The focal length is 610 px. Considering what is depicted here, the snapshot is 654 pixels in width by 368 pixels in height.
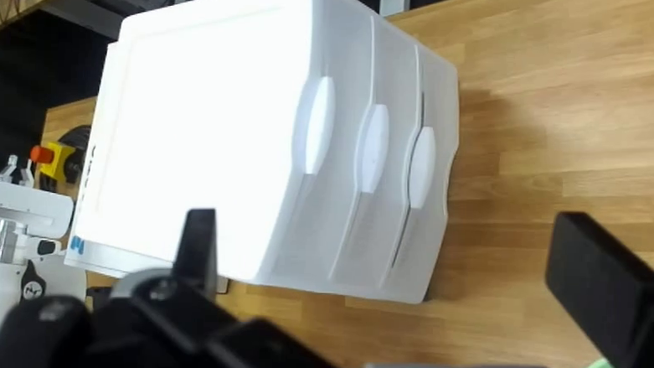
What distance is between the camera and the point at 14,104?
6.972 feet

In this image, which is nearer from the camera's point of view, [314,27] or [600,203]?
[314,27]

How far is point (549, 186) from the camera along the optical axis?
664 mm

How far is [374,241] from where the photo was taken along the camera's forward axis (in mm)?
585

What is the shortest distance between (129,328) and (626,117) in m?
0.620

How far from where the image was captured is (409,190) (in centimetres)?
60.6

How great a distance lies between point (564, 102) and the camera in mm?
670

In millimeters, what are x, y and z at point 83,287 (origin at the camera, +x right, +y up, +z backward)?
(-497, -212, -1224)

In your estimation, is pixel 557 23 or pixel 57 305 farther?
pixel 557 23

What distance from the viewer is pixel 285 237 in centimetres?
50.8

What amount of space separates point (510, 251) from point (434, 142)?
154mm

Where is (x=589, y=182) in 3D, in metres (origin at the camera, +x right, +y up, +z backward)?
(0.259, 0.003, -0.640)

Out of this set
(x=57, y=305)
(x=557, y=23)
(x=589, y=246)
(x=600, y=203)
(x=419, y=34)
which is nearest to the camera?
(x=57, y=305)

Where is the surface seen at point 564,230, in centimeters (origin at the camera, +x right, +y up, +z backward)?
(5.8, -1.1, -15.9)

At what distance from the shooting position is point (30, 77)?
2.184m

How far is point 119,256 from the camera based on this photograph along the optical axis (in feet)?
3.230

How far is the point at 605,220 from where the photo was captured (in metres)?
0.624

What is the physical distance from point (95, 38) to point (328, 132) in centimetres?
219.8

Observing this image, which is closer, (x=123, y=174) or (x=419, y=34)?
(x=123, y=174)

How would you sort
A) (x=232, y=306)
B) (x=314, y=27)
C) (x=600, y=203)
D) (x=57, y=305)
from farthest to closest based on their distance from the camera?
(x=232, y=306) → (x=600, y=203) → (x=314, y=27) → (x=57, y=305)

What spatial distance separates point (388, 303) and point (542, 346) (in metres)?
0.186

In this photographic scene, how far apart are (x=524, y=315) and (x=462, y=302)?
0.227 feet

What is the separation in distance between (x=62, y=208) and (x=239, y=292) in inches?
13.22
